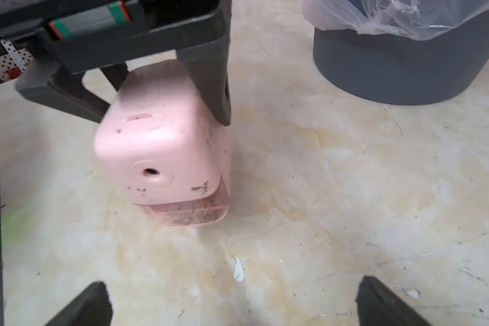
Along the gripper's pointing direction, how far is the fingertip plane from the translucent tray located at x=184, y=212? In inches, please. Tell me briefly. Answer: Roughly 2.6 in.
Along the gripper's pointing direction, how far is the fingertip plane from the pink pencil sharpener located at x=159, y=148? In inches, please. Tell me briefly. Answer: Roughly 1.8 in.
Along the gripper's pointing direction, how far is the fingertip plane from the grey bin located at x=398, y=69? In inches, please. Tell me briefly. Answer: Roughly 8.4 in.
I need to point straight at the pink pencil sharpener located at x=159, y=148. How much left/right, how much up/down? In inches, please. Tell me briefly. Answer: The move is 1.3 in left and 1.3 in up.
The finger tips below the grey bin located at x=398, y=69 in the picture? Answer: Yes.
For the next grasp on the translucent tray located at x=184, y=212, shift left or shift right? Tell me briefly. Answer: left
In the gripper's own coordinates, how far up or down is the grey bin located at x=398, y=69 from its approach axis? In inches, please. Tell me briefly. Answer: Offset is 1.3 in up.
